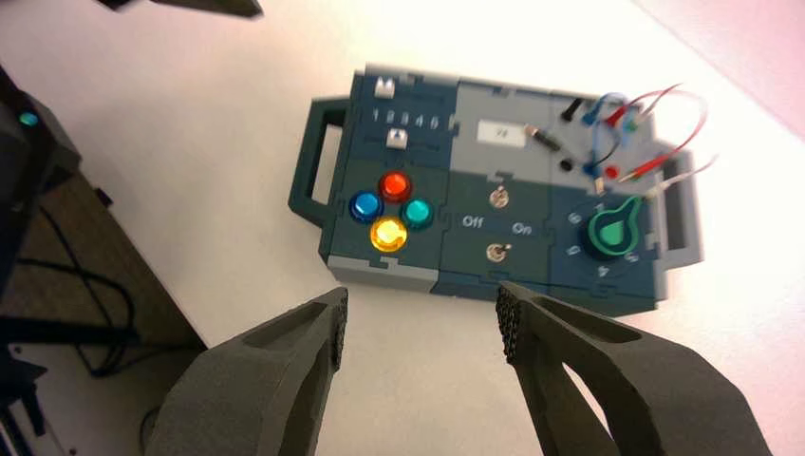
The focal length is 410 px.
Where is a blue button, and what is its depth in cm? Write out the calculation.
Position in the image: (364, 205)
Edge pixels: (354, 216), (377, 197)
Span in the image = sqrt((377 - 354)^2 + (216 - 197)^2) = 30 px
Actual span ≈ 2.8 cm
Distance = focal length * actual span / span in the image = 410 * 2.8 / 30 = 38.3 cm
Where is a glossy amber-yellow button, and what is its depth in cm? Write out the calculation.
Position in the image: (387, 233)
Edge pixels: (369, 234), (407, 234)
Span in the image = 407 - 369 = 38 px
Actual span ≈ 3.4 cm
Distance = focal length * actual span / span in the image = 410 * 3.4 / 38 = 36.7 cm
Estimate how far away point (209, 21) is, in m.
0.538
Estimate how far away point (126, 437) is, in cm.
51.4
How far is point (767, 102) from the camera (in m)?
0.526
